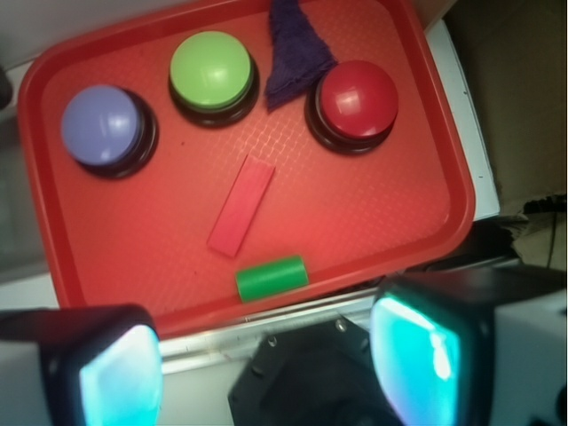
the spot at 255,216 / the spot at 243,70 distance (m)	0.129
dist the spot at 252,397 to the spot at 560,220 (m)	0.355
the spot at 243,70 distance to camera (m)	0.248
